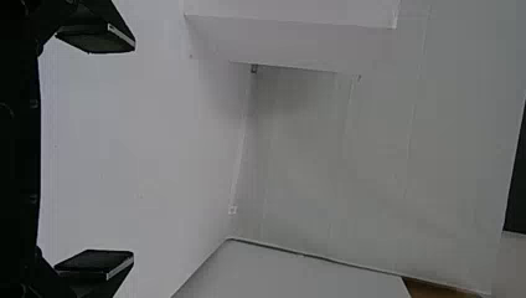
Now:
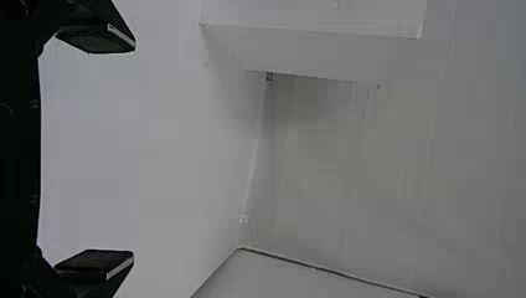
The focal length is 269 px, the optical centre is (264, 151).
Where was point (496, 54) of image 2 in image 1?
[470, 45]
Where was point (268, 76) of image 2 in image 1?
[253, 68]
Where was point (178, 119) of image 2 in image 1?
[164, 110]
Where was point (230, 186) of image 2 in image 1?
[217, 178]
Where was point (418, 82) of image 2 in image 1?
[398, 72]
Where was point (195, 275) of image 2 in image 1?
[185, 264]
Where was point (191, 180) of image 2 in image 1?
[179, 171]
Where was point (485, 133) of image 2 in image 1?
[461, 120]
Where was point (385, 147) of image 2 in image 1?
[367, 135]
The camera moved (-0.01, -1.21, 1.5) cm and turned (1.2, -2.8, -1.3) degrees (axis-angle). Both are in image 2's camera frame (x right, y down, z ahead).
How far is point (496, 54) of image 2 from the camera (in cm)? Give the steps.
In image 1: (470, 45)
Lens distortion: small
With the camera's turn undone = (470, 45) rotated by (-1.2, 2.8, 1.3) degrees = (492, 52)
Disparity in x = 492 - 496 = -4 px, too small to triangulate
Depth by eye ~ 88.1 cm
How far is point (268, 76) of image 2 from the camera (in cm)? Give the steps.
In image 1: (253, 68)
Lens distortion: small
With the camera's turn undone = (253, 68) rotated by (-1.2, 2.8, 1.3) degrees = (268, 74)
Disparity in y = 74 - 76 = -2 px, too small to triangulate
Depth by eye ~ 103.1 cm
